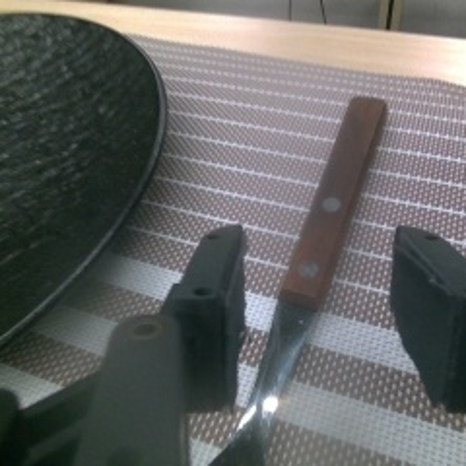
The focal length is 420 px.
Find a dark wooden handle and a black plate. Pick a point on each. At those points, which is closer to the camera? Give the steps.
Dark wooden handle: at (305, 286), depth ≈ 12.5 cm
Black plate: at (20, 101), depth ≈ 18.1 cm
Comparison: 12.5 < 18.1
Answer: dark wooden handle
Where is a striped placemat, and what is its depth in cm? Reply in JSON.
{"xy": [257, 107], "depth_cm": 18.5}
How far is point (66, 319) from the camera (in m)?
0.13
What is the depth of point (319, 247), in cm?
13.2
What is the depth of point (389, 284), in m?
0.13
